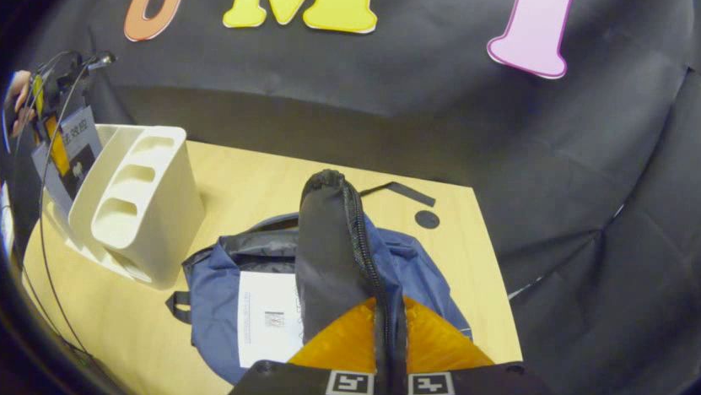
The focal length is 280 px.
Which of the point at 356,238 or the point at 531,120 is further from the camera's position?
the point at 531,120

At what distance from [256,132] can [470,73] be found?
0.54 metres

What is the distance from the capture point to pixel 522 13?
1.113 ft

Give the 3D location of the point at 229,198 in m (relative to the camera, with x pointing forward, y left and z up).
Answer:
(0.590, 0.275, -0.001)

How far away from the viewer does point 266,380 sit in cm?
6.5

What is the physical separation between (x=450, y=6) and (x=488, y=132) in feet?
1.07

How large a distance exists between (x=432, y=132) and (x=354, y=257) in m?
0.51

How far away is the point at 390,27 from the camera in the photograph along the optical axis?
0.44m

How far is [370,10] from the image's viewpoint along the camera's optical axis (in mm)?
426

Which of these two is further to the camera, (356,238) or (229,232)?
(229,232)

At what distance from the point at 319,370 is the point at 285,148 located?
693mm

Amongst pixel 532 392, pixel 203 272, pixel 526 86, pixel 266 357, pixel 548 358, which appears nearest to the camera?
pixel 532 392

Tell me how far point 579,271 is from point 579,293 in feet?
0.26

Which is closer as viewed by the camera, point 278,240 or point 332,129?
point 278,240

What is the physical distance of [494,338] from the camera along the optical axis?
361 mm

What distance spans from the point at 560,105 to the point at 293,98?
1.948 feet

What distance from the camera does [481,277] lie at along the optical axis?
478mm

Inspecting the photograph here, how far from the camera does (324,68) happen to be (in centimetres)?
53.2

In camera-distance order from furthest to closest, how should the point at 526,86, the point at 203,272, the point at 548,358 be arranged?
the point at 548,358
the point at 526,86
the point at 203,272

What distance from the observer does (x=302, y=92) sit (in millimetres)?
578

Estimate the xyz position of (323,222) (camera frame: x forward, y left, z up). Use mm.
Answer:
(184, 18, -18)

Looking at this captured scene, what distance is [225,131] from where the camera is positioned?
70.2 cm

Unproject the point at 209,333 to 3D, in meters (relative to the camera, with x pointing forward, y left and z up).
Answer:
(0.314, 0.210, -0.215)
